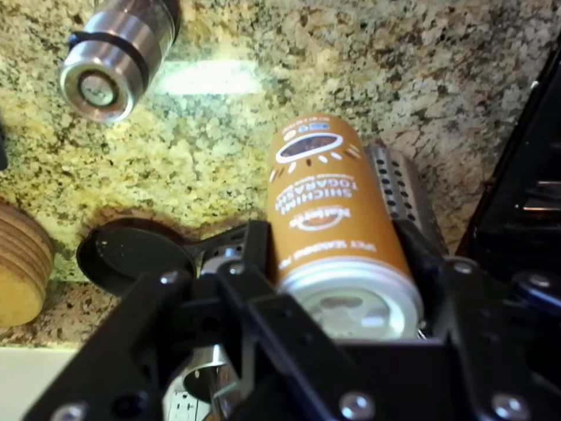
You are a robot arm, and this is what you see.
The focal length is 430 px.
**Pixel 44,375 or the brown can near 337,204, which one's closer? Format: JSON**
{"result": "brown can near 337,204"}

**Pixel 237,161 or pixel 549,313, which one's closer? Format: JSON**
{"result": "pixel 549,313"}

**Pixel 32,25 or pixel 104,89, which one's closer? Format: JSON**
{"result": "pixel 104,89"}

**Quick check: how far is pixel 549,313 from the brown can near 337,204? (in inches) Format: JSON**
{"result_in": 2.7}

**How much distance lies between pixel 32,25 and pixel 232,166, point to point? (in inches) Format: JSON**
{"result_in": 9.0}

